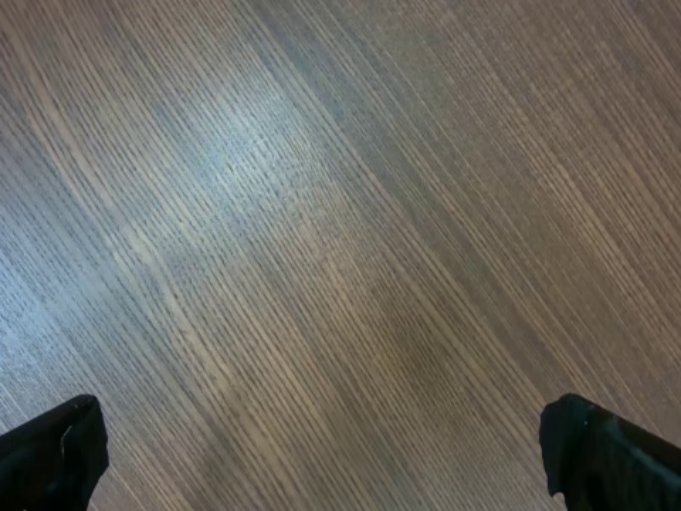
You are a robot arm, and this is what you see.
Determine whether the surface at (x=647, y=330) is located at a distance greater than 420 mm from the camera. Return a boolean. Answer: False
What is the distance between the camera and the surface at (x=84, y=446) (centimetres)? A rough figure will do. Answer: Roughly 9 cm from the viewpoint.
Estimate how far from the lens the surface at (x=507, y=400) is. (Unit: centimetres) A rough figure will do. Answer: Roughly 21 cm.
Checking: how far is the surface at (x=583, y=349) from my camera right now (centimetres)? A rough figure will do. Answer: The camera is 21 cm from the surface at (x=583, y=349).
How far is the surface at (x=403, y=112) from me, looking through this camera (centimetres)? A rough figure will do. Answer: The surface at (x=403, y=112) sits about 21 cm away.
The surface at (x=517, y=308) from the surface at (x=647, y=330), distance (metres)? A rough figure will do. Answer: Around 0.06 m, point to point.
